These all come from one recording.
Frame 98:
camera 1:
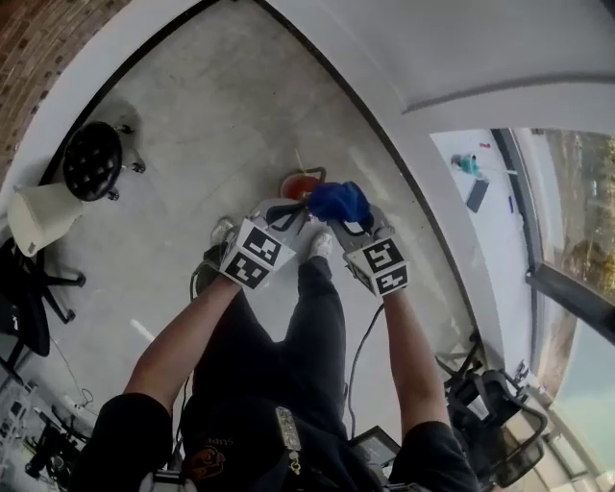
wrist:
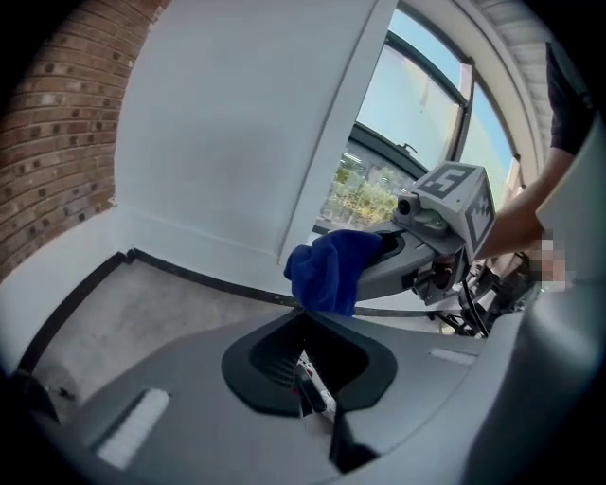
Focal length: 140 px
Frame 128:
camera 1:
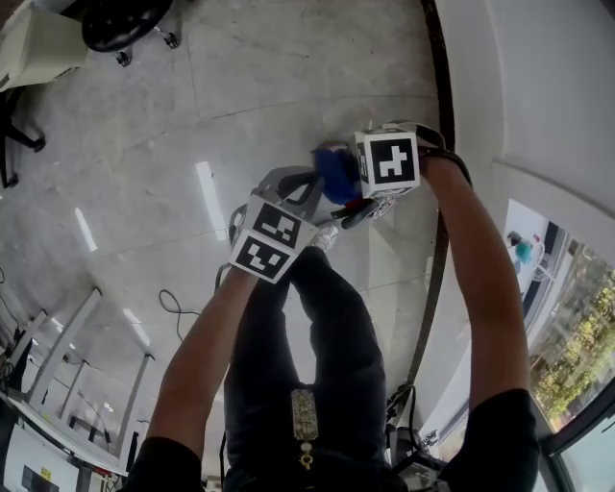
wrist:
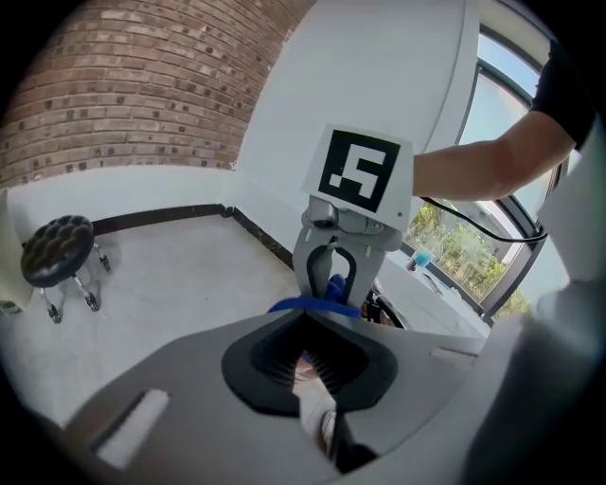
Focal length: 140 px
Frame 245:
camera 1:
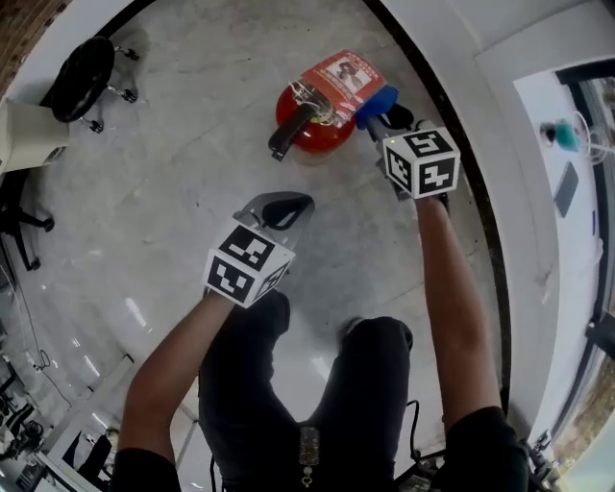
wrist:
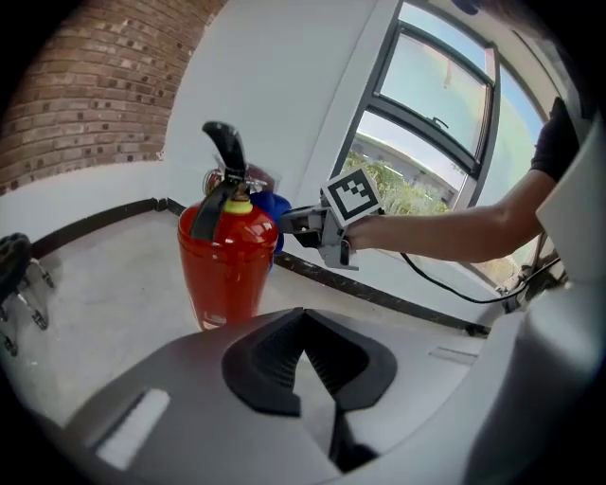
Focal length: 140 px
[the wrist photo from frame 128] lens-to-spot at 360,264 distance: 14.5 centimeters
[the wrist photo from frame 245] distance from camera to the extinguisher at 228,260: 13.3 centimeters
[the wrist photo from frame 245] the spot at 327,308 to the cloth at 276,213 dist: 53.3 centimeters
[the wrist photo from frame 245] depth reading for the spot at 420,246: 18.1 centimeters
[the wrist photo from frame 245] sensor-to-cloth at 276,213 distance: 23.3 centimeters
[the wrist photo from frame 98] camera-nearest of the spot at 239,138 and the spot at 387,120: The spot at 239,138
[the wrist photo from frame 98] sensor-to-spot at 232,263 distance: 66.9 centimeters
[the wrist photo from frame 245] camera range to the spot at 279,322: 8.3 centimeters
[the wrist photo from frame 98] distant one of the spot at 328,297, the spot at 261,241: The spot at 261,241
